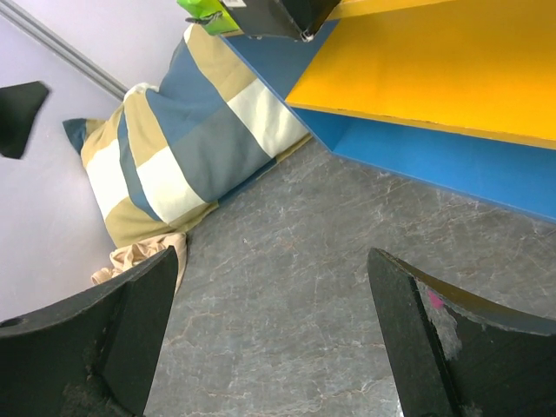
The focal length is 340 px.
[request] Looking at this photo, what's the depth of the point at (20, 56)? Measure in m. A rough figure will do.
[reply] 0.77
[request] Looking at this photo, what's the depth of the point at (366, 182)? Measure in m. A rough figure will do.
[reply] 0.51
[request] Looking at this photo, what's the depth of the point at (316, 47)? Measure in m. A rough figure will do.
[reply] 0.48
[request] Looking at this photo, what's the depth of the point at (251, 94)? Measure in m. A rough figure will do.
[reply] 0.58
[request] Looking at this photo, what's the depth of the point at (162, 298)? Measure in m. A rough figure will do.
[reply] 0.13
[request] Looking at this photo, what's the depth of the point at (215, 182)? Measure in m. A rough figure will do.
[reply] 0.66
